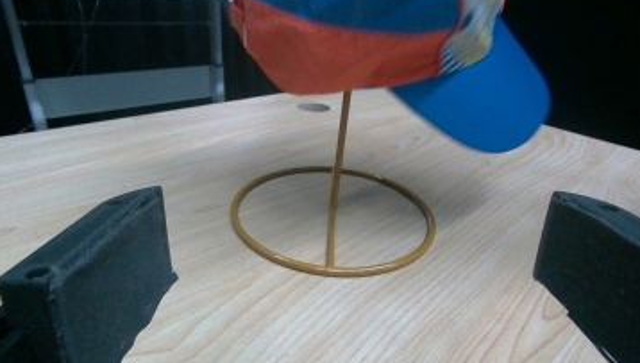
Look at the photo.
Q1. How much farther into the scene does the surface at (210, 25) lie than the surface at (92, 240)?
A. 165.2 centimetres
B. 86.2 centimetres
A1. A

Q2. Please report the distance between the lens and the cap at (367, 31).
A. 13.9 centimetres
B. 20.1 centimetres
A2. B

Q3. depth from camera for the surface at (471, 240)
A. 28.9 centimetres
B. 45.6 centimetres
A3. A

Q4. From the cap at (367, 31), how far is the surface at (136, 185)?
A. 23.5 centimetres
B. 15.7 centimetres
C. 35.2 centimetres
A4. A

Q5. the surface at (524, 333) vs the surface at (136, 185), which is further away
A. the surface at (524, 333)
B. the surface at (136, 185)
A5. B

